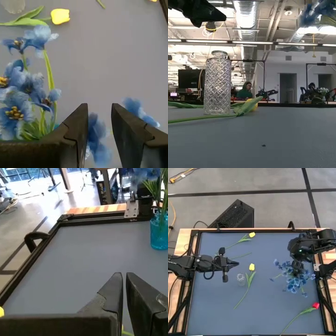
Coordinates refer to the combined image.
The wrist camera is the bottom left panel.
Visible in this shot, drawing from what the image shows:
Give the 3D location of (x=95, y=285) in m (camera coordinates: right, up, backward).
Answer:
(0.030, -0.084, -0.422)

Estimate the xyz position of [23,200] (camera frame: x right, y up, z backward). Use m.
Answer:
(-1.365, 1.176, -4.026)

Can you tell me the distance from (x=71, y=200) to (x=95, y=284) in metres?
3.147

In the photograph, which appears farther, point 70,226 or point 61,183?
point 61,183

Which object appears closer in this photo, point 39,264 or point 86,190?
point 39,264

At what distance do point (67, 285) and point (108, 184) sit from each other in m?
1.646

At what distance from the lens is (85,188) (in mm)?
3752

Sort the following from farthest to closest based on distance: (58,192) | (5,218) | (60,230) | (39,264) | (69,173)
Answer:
(69,173) → (58,192) → (5,218) → (60,230) → (39,264)

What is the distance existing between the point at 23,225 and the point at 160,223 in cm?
277.9

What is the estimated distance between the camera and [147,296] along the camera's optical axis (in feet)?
0.221

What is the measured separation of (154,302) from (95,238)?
1.749 ft

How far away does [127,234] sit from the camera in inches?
22.09

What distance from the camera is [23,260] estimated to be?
209.8 cm

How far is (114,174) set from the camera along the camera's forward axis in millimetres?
2427

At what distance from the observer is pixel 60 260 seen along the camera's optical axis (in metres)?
0.541

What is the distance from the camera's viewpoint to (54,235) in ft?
2.230

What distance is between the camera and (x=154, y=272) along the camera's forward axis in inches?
15.74
